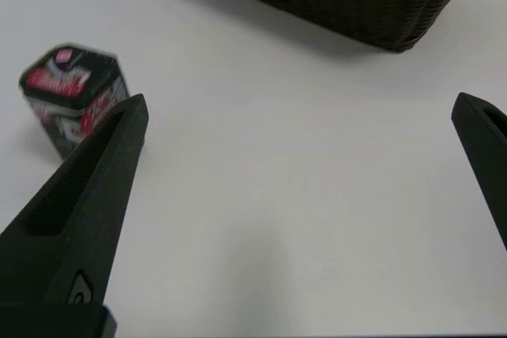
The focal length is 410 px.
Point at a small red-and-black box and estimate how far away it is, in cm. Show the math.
Location: (71, 83)
Edges: (39, 119), (115, 57)
Span in the image = √((115 - 39)² + (119 - 57)²) = 98 px
Real span ≈ 5.4 cm
Distance = focal length · real span / span in the image = 410 · 5.4 / 98 = 22.6 cm
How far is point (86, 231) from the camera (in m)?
0.077
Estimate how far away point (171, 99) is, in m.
0.323
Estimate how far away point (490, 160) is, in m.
0.101
